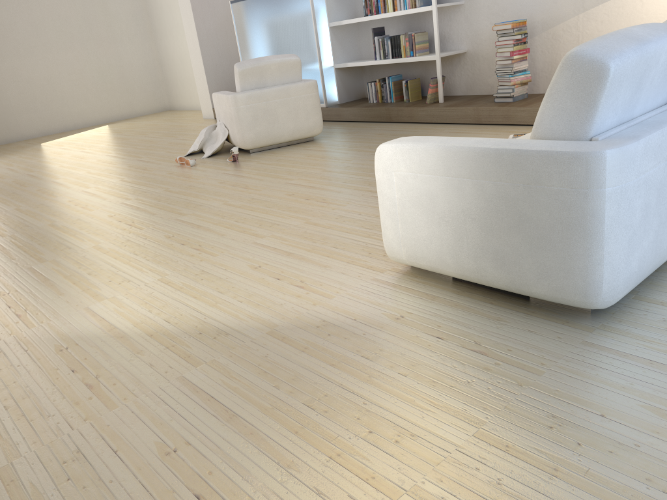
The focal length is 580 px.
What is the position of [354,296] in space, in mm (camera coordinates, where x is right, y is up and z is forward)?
(83, -183, 2272)

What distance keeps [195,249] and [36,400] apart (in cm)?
134

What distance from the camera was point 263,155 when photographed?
5.40 meters

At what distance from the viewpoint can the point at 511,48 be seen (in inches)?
203

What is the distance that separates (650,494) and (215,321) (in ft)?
5.07

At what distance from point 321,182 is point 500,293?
2.20m

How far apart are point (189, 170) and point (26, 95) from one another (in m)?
6.35

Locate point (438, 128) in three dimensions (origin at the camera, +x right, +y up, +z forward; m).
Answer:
(0.99, 1.15, 5.48)

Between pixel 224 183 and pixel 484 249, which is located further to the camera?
pixel 224 183

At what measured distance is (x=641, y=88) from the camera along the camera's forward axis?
1.83m

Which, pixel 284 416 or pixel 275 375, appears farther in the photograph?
pixel 275 375

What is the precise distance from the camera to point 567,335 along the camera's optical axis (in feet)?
5.89

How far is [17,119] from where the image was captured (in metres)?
9.81

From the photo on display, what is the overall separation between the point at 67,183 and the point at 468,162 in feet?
15.3

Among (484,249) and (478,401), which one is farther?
(484,249)

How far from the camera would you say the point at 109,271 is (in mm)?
2956

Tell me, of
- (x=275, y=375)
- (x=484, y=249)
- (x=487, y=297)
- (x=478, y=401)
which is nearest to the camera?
(x=478, y=401)

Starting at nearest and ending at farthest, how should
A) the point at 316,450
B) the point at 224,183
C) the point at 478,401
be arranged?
1. the point at 316,450
2. the point at 478,401
3. the point at 224,183

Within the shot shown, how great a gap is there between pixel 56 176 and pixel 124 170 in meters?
0.85

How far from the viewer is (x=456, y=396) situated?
5.20 ft

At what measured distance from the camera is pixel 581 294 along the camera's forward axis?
70.0 inches

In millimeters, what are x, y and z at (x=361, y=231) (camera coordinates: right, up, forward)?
(143, 96, 2993)

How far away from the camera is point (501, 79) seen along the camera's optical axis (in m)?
5.38
